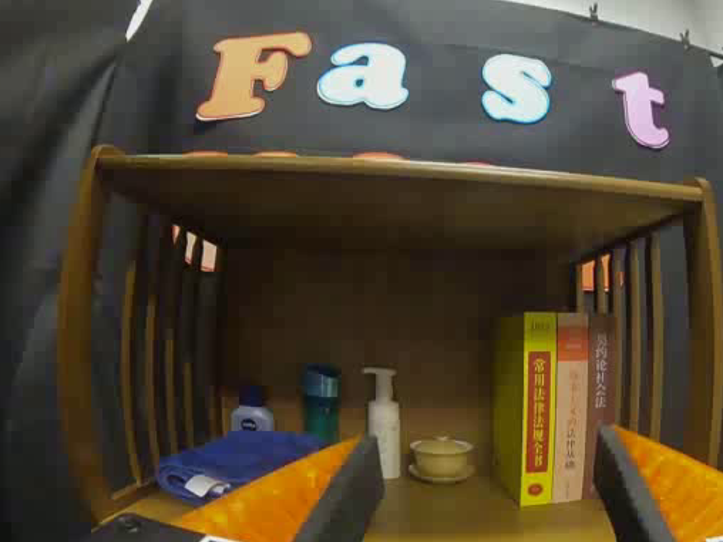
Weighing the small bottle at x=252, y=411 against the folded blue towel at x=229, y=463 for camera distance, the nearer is the folded blue towel.
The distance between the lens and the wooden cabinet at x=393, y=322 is 28.9 inches.
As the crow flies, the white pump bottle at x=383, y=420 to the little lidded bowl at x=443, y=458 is 4.3 inches.
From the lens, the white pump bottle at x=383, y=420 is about 25.7 inches away.
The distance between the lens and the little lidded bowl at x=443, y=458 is 23.5 inches.
